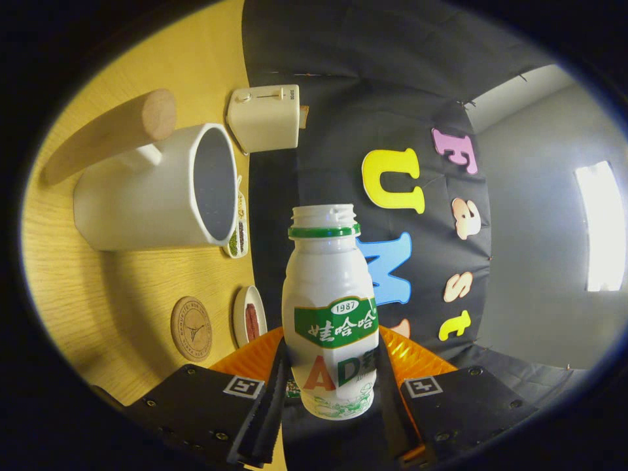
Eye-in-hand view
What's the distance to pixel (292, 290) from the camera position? around 0.103 m
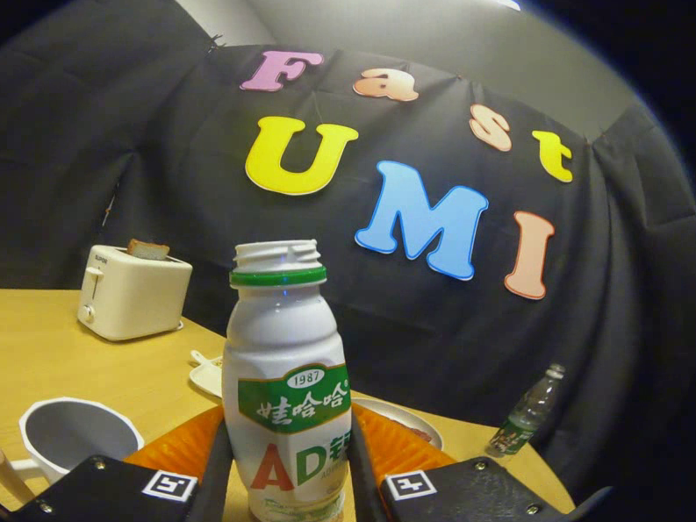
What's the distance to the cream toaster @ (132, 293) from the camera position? around 0.421 m
